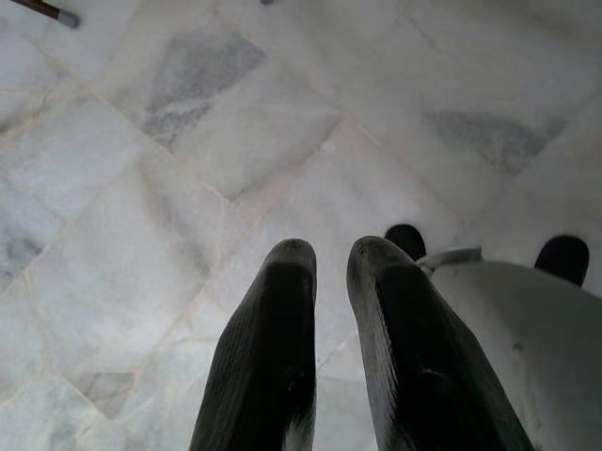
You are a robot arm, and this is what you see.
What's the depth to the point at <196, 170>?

70.6 cm.

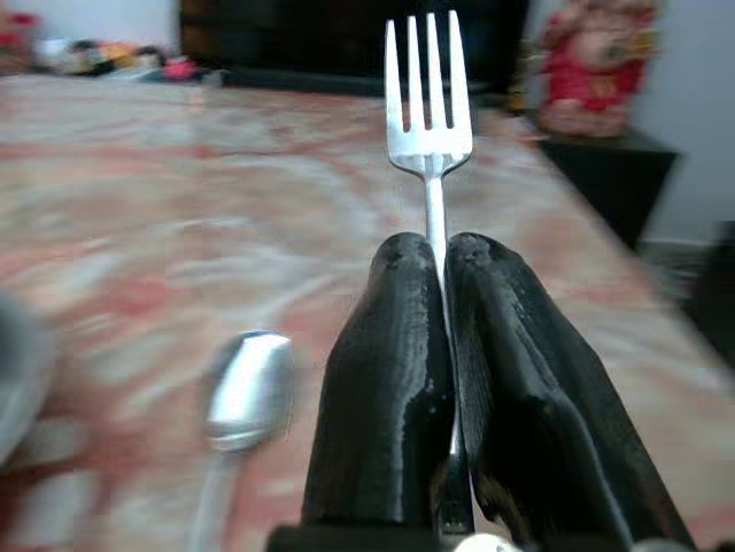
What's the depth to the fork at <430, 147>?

12.5 cm.

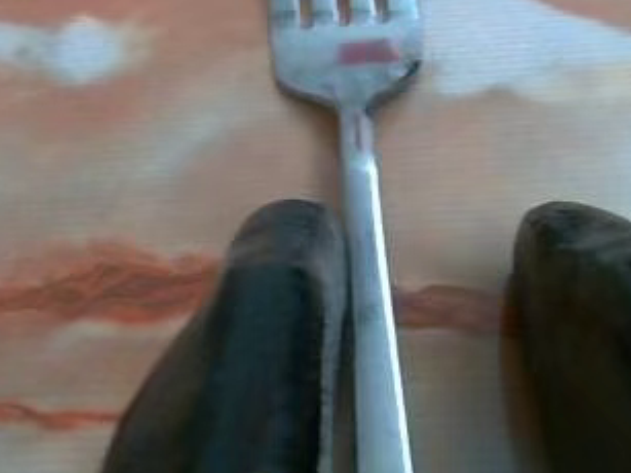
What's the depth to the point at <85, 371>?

9.8 cm.

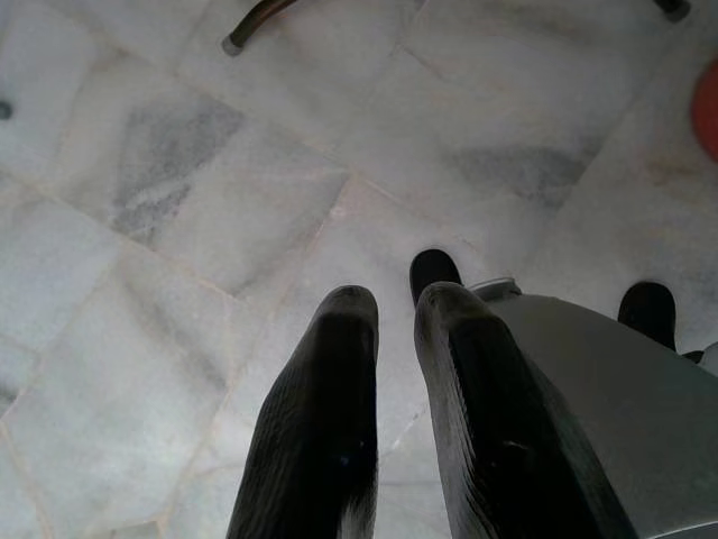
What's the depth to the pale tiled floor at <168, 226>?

69.9 cm.

